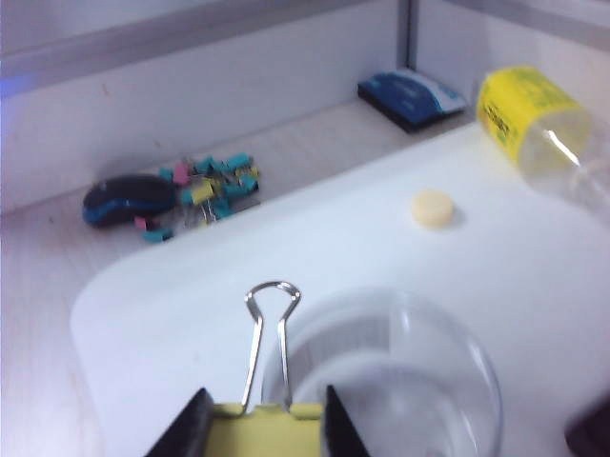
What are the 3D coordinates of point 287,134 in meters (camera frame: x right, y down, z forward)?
(-0.032, -0.125, 0.588)

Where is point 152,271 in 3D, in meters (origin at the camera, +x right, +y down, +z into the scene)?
(-0.124, 0.035, 0.340)

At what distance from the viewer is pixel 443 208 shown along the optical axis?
33.9 cm

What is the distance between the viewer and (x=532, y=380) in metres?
0.243

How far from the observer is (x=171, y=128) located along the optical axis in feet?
1.778

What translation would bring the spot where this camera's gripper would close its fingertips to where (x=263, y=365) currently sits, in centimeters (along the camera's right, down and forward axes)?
(-2.0, 4.8, 17.2)

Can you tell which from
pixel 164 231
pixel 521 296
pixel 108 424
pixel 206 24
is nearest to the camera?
pixel 108 424

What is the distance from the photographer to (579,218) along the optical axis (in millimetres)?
333

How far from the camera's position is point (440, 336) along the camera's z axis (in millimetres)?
250

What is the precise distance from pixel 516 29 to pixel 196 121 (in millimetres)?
380

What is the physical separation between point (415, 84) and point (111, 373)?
508mm

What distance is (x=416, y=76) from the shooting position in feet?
2.006

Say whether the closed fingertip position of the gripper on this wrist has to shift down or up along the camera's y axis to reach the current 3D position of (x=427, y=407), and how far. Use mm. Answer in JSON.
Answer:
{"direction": "down", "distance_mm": 61}

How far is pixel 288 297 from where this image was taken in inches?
12.03

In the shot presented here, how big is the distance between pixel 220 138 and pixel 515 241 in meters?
0.395

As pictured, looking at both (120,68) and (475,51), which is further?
(475,51)

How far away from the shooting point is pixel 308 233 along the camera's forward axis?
0.352 meters

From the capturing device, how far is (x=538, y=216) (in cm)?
33.9

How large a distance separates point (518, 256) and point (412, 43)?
0.419 m

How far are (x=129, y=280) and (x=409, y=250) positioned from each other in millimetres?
216

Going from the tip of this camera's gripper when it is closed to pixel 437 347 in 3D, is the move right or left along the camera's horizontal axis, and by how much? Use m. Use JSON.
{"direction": "right", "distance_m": 0.083}

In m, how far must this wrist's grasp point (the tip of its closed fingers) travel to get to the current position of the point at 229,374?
0.183

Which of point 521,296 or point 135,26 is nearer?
point 521,296

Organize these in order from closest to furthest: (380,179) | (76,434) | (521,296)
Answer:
(521,296) → (76,434) → (380,179)

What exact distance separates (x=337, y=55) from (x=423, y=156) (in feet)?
0.819

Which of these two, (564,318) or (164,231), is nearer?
(564,318)

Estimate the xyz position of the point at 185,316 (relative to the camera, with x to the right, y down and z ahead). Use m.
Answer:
(-0.088, 0.063, 0.304)
